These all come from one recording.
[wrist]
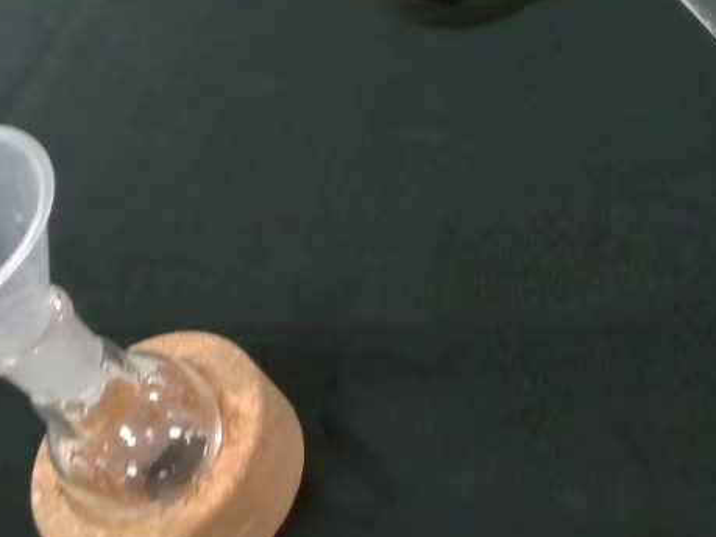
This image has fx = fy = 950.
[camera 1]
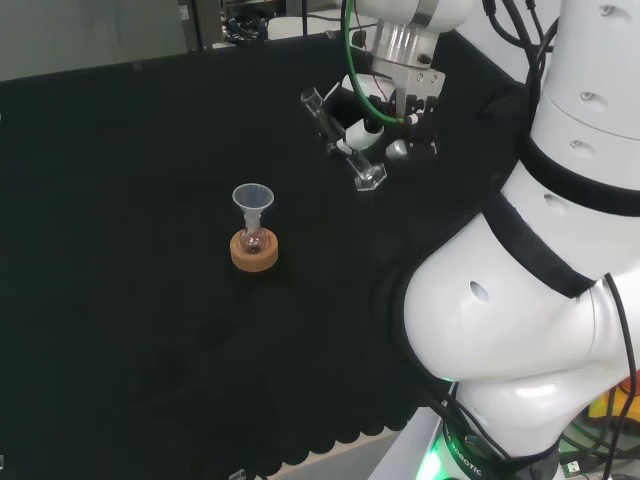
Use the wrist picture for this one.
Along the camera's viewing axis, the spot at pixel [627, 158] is 0.332 metres out.
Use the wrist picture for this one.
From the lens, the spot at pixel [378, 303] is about 0.333 metres away.
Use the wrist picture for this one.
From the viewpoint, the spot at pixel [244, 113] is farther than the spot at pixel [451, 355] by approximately 0.125 metres.
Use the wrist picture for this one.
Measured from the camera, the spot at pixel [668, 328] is 0.284 metres away.
